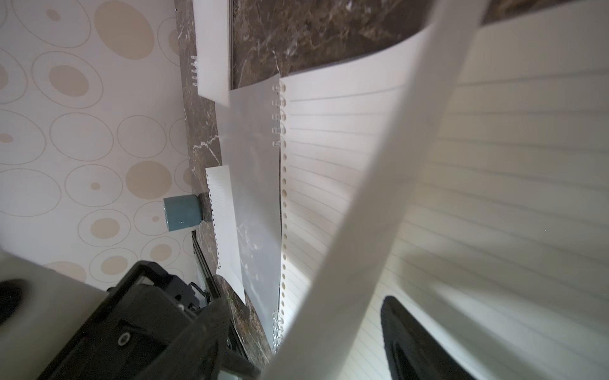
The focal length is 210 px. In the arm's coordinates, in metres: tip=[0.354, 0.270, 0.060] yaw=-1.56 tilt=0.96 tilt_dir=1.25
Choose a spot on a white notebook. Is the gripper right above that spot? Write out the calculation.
White notebook: at (495, 271)
Going straight down, the gripper lands at: (369, 274)
Gap right in the image ~ 0.050 m
Gap up in the image ~ 0.026 m
Image right, in the arm's axes = (cos(yaw), sin(yaw)) = (cos(-1.56), sin(-1.56)) = (0.011, -1.000)
Image up, in the arm's axes = (-sin(yaw), cos(yaw)) = (1.000, 0.011)
Move = gap right * image right + gap up * image up = 0.050 * (0.011, -1.000) + 0.026 * (1.000, 0.011) = (0.027, -0.050) m
Target = tip + move = (0.354, 0.270) + (0.027, -0.050) = (0.381, 0.220) m
Length of the move = sqrt(0.027**2 + (-0.050)**2) = 0.057 m
Lined up (within 0.02 m)? 0.057 >= 0.02, so no
